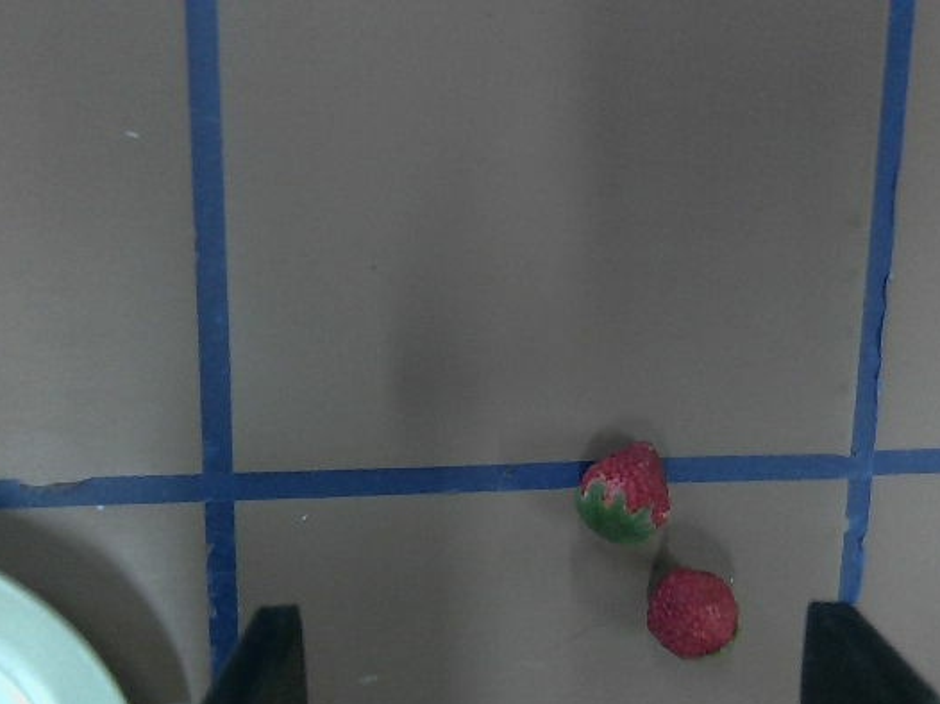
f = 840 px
Find how much the plate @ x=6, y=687 is above or below the end effector axis, per the wrist camera. [inches] Return JSON. Count down as positive.
Answer: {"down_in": 2.9}
Would moving the gripper 8 inches in its pointing direction leave it still before the plate? Return JSON.
Answer: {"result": false}
Relative to where the hand is now, is the strawberry @ x=622, y=501 left or right? Return JSON.
Answer: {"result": "right"}
how far do I still have to push forward to be even with the strawberry @ x=622, y=501
[inches] Return JSON.
Answer: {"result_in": 4.8}
